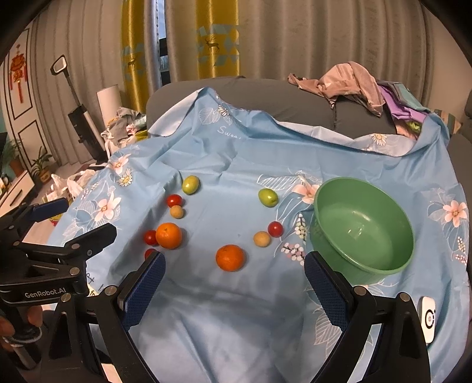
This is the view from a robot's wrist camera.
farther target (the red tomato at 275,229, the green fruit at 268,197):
green fruit
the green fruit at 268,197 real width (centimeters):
4.4
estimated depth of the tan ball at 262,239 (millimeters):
290
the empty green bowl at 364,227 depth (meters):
0.303
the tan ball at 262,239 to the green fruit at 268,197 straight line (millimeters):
97
